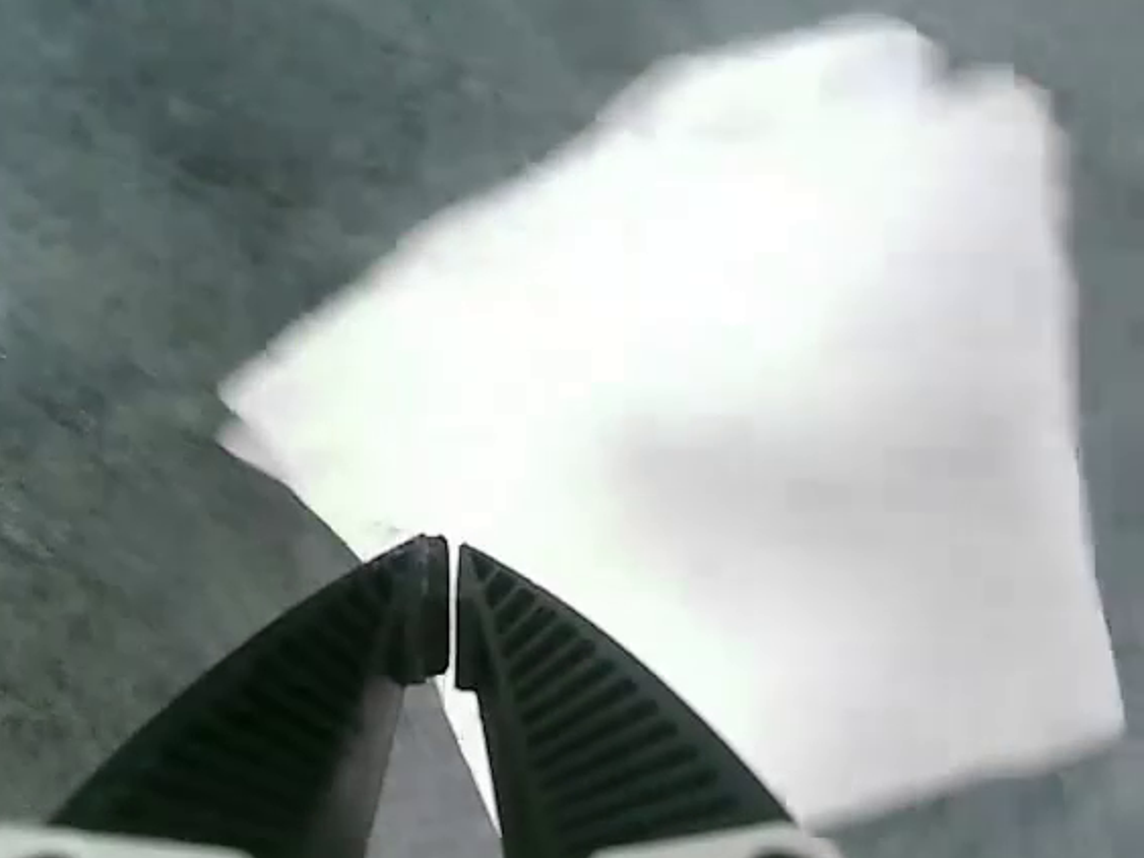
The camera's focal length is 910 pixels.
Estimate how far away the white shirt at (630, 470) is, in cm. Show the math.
True size ≈ 16.5 cm
Opposite edges: (343, 538), (1075, 366)
Apparent size = √((1075 − 343)² + (538 − 366)²) = 752 px
Distance from the camera = focal length × true size ÷ apparent size = 910 × 16.5 ÷ 752 = 20.0 cm
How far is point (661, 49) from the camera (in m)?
0.172
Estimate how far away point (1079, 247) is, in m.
0.188
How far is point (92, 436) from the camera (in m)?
0.200
